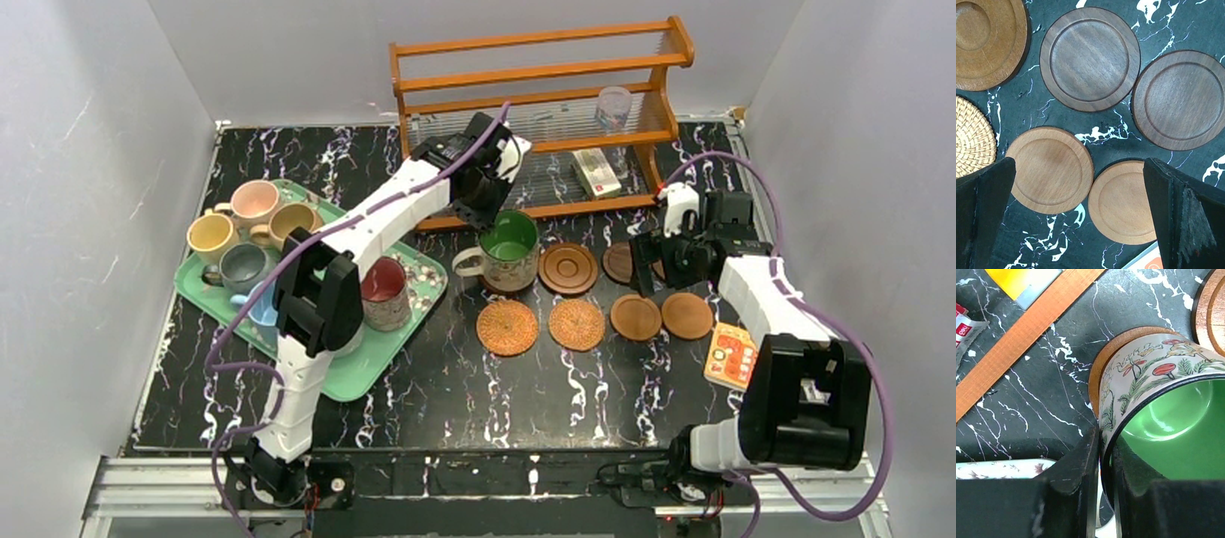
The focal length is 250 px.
Which is farther away in this picture, the green mug at (1196, 418) or the brown coaster at (1103, 360)?
the brown coaster
Which is farther away in this picture, pixel (1054, 372) or pixel (1096, 464)?
pixel (1054, 372)
Which is farther away in this picture, pixel (981, 350) or pixel (1157, 460)?
pixel (981, 350)
Which is farther away in this picture, pixel (960, 311) or pixel (1078, 338)?
pixel (1078, 338)
